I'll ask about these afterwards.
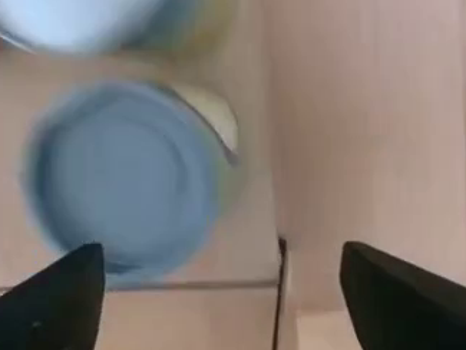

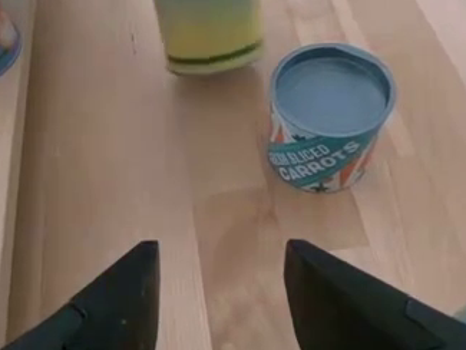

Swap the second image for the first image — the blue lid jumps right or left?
Left
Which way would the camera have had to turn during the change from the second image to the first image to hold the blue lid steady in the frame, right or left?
Left
